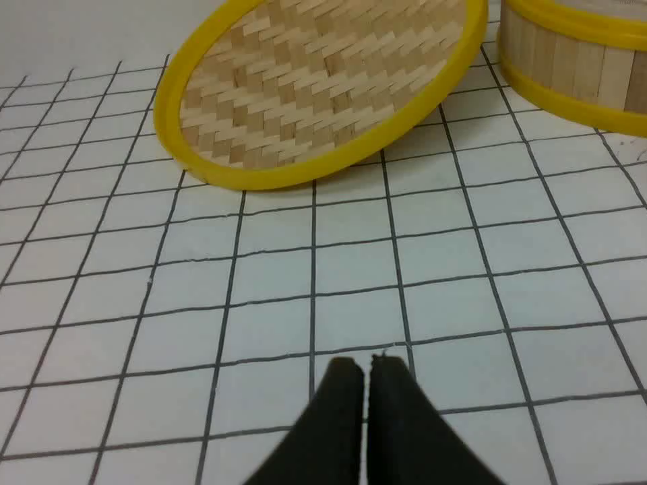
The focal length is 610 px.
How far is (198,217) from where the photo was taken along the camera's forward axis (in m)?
0.409

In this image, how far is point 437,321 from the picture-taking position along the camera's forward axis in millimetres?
306

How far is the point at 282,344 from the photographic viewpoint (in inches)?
12.37

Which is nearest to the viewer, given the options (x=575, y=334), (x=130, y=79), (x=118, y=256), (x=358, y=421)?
(x=358, y=421)

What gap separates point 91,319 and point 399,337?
0.178 metres

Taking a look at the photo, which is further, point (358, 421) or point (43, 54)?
point (43, 54)

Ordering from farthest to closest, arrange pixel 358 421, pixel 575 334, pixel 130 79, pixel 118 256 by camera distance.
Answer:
pixel 130 79, pixel 118 256, pixel 575 334, pixel 358 421

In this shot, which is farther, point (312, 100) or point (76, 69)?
point (76, 69)

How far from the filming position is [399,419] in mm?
89

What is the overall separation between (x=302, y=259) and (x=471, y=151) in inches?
5.69

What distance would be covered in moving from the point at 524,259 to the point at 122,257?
0.245 m

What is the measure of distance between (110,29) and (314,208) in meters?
0.345

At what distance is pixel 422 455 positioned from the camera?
80mm

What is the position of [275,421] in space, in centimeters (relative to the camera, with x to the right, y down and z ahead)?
(-2.2, 8.3, 28.1)

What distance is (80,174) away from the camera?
476mm

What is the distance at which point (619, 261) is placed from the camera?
315 mm

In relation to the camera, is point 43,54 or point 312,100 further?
point 43,54

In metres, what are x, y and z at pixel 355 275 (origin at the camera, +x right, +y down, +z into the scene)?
(0.018, 0.019, 0.342)

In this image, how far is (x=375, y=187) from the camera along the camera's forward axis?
1.308 ft

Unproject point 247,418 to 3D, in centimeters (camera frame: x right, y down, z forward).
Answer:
(-3.6, 8.2, 28.5)

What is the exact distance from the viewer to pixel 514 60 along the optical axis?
450mm

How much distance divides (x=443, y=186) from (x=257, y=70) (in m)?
0.189

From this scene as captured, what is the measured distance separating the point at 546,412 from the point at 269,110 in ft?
0.988
